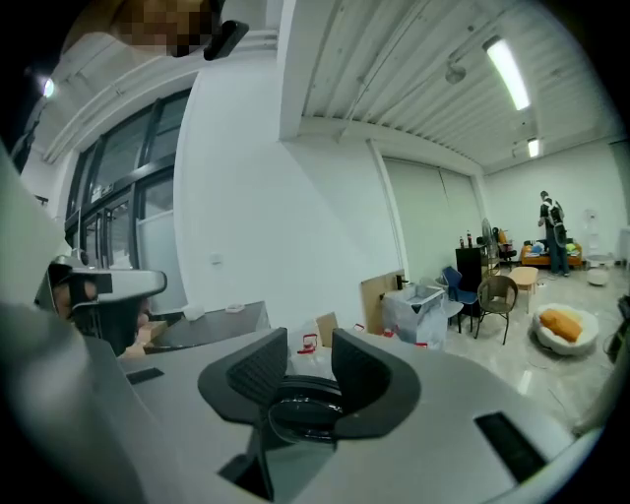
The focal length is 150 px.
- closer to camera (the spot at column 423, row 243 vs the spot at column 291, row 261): The spot at column 291, row 261
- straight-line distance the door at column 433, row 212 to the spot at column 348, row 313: 6.7 feet
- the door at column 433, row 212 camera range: 6.2 feet
